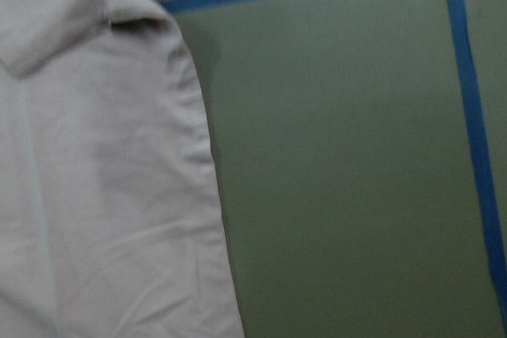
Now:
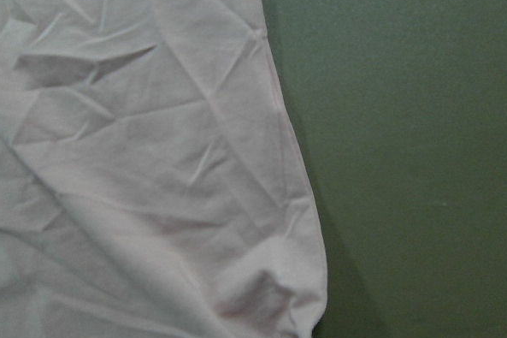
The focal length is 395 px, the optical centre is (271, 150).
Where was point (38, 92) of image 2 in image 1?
out of view
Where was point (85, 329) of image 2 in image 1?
out of view
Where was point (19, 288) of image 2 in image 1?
out of view
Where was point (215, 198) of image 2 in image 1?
out of view
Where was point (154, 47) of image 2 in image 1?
out of view
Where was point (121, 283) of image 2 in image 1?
out of view
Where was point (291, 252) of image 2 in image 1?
out of view
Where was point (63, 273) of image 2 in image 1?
out of view
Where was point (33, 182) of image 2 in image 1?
out of view
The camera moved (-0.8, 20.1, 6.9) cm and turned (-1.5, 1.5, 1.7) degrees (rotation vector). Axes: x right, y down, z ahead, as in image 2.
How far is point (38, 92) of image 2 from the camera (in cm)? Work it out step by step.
Same point in image 1: out of view, so can't triangulate
Depth by eye ≈ 17.3 cm
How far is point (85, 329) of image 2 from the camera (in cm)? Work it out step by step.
Same point in image 1: out of view, so can't triangulate
Depth by eye ≈ 17.1 cm
